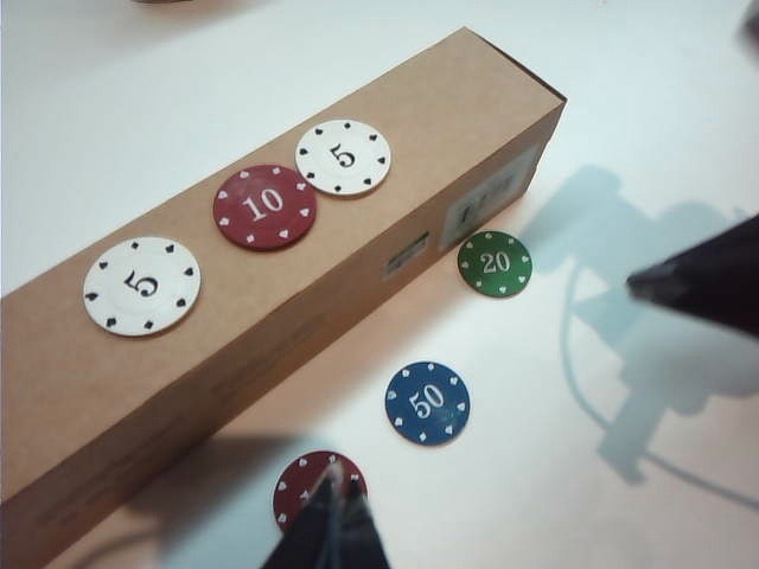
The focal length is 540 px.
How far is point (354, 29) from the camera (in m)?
0.349
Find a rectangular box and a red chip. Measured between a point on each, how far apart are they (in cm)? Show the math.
Rectangular box: at (439, 130), depth ≈ 22.9 cm
Red chip: at (307, 475), depth ≈ 22.5 cm
Difference in the image plane ≈ 15.6 cm
Depth difference = 22.9 - 22.5 = 0.4 cm
Distance = sqrt(difference in the image plane^2 + depth difference^2) = sqrt(15.6^2 + 0.4^2) = 15.6 cm
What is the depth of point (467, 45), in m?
0.255
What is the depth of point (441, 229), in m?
0.246
